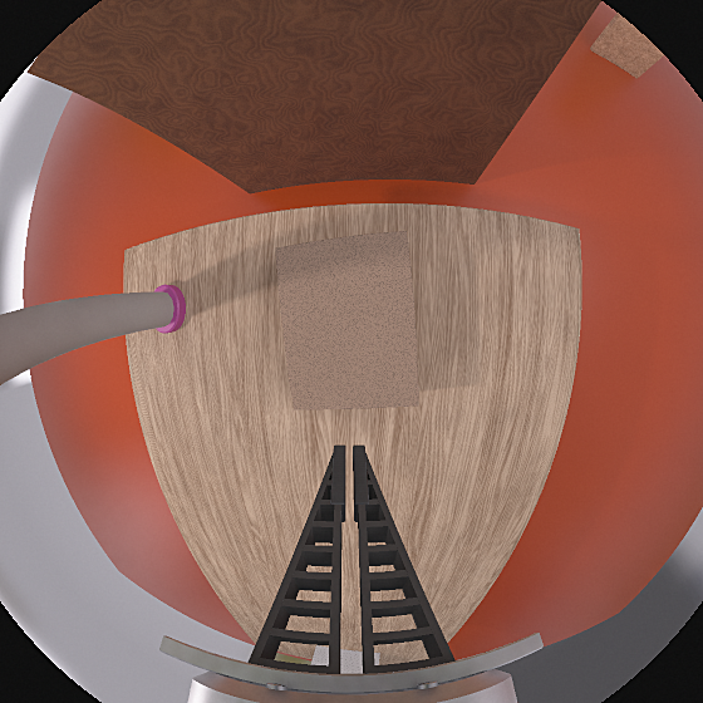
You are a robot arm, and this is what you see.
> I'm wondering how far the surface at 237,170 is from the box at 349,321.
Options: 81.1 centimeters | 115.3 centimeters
81.1 centimeters
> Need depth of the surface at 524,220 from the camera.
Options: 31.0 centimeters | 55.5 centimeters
31.0 centimeters
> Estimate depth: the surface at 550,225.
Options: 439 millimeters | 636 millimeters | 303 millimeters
303 millimeters
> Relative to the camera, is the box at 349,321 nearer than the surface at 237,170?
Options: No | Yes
Yes
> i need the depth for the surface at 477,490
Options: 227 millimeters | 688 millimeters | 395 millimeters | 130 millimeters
395 millimeters
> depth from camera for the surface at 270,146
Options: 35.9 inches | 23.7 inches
23.7 inches
